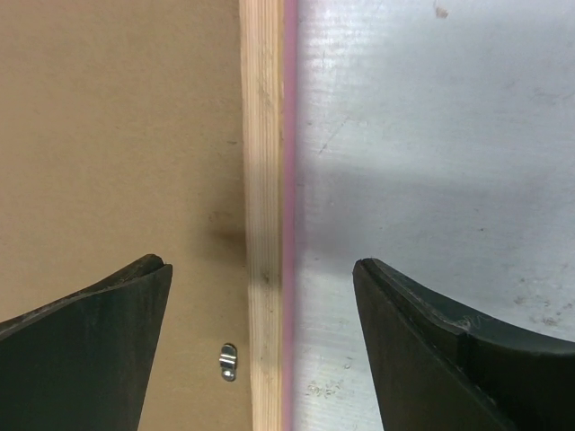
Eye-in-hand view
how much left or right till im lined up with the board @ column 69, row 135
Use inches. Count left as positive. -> 3.6
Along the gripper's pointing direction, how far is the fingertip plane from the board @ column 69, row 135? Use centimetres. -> 6.6
